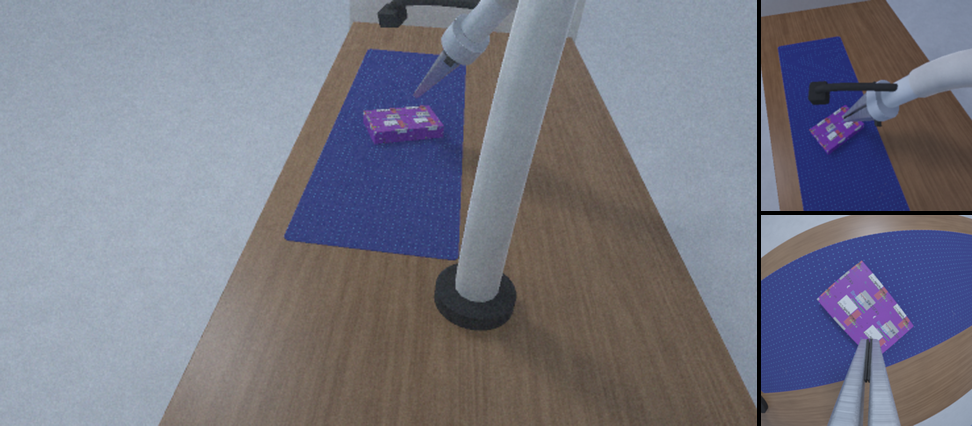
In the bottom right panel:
Query: Guess how far the box at pixel [865, 308] is from the lens. (in cm)
Result: Roughly 15.8 cm from the viewpoint.
Query: Guess how far point [762, 314] is from the lens. (in cm)
Result: Roughly 16.6 cm from the viewpoint.
Query: Guess how far point [843, 288] is from the lens. (in cm)
Result: Roughly 15.1 cm from the viewpoint.
Query: Guess how far point [969, 343] is from the lens. (in cm)
Result: Roughly 21.8 cm from the viewpoint.
